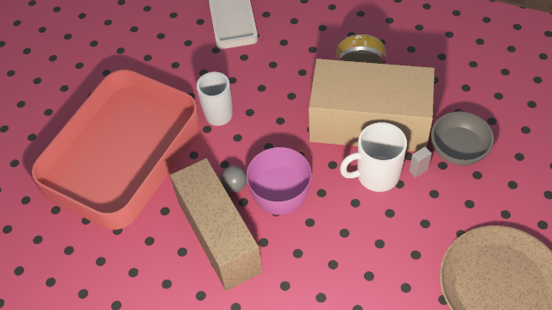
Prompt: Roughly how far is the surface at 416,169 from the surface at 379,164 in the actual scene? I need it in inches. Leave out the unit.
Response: 3.6

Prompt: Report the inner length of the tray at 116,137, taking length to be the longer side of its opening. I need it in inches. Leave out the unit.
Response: 9.9

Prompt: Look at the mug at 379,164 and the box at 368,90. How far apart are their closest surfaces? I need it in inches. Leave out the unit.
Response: 0.5

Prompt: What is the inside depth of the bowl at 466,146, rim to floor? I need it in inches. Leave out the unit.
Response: 1.0

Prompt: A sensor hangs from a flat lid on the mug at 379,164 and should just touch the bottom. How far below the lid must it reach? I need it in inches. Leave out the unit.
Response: 3.3

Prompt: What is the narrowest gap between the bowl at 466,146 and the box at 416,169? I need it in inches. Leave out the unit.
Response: 0.8

